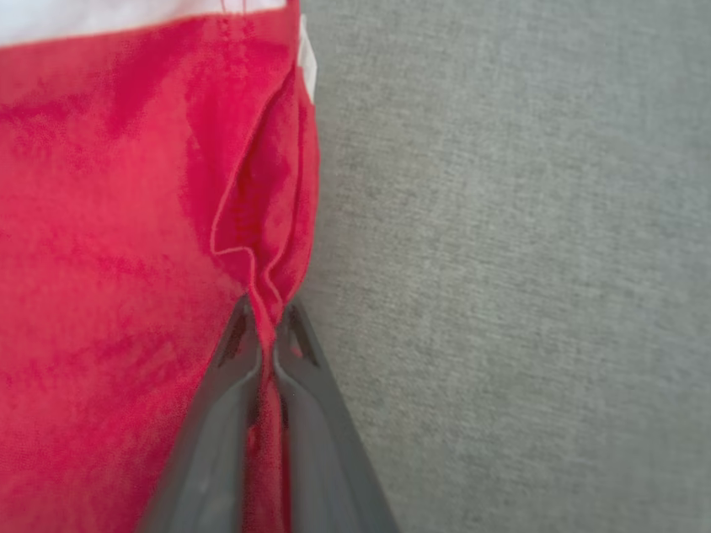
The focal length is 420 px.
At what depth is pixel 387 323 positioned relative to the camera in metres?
0.102

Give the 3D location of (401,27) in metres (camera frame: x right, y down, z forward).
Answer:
(0.012, -0.067, 0.122)

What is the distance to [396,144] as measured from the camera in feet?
0.369

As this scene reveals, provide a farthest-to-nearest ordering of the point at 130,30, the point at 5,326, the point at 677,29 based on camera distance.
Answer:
the point at 677,29, the point at 130,30, the point at 5,326

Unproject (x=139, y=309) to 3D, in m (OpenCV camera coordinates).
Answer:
(-0.054, 0.010, 0.095)

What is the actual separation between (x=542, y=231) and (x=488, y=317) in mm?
26

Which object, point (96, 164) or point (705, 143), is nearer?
point (96, 164)

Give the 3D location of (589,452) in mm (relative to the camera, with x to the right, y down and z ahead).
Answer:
(54, 44, 102)

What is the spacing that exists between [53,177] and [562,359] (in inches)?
5.48

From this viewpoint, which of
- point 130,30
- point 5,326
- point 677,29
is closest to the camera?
point 5,326

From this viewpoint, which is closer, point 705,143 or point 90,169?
point 90,169

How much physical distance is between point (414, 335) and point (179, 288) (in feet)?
0.194

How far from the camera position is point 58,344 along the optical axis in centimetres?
9.1

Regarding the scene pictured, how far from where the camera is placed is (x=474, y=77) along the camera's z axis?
0.395 ft

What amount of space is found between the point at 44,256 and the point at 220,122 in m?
0.059

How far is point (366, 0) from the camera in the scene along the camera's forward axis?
0.123 meters

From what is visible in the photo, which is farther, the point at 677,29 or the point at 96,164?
the point at 677,29

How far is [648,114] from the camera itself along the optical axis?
124mm

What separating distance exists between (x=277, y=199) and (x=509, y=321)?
0.064 metres

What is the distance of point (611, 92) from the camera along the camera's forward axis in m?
0.125

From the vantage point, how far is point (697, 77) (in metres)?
0.130

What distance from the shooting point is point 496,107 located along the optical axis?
0.119 m

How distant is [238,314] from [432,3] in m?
0.103
